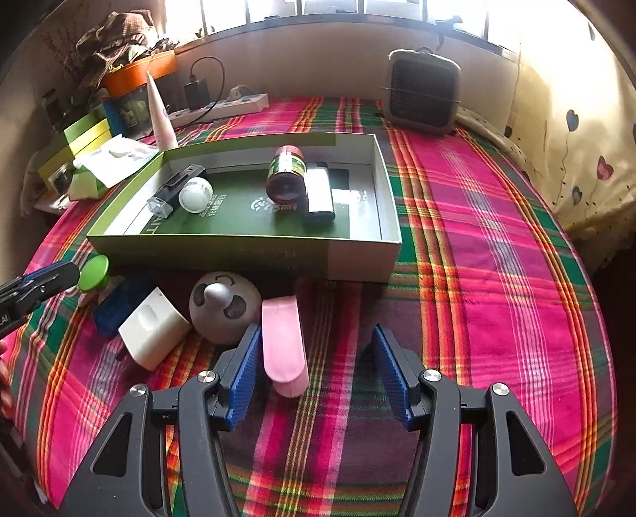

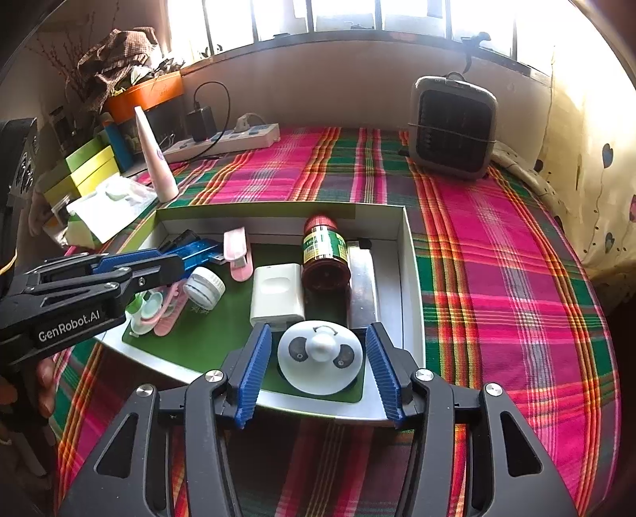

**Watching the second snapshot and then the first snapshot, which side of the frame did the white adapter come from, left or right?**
right

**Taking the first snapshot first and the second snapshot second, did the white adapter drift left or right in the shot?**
right

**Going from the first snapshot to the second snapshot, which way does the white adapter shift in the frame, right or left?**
right

